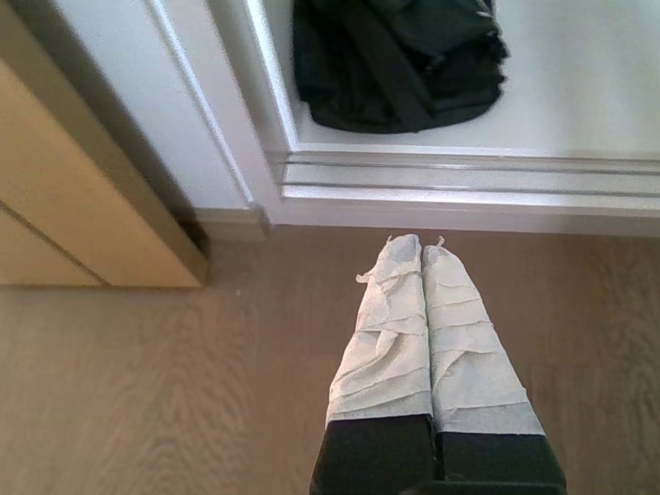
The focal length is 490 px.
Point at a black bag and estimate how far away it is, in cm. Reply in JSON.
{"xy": [397, 58], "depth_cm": 70.4}
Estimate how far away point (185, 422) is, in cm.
69.9
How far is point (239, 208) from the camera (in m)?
0.753
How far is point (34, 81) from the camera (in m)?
0.395
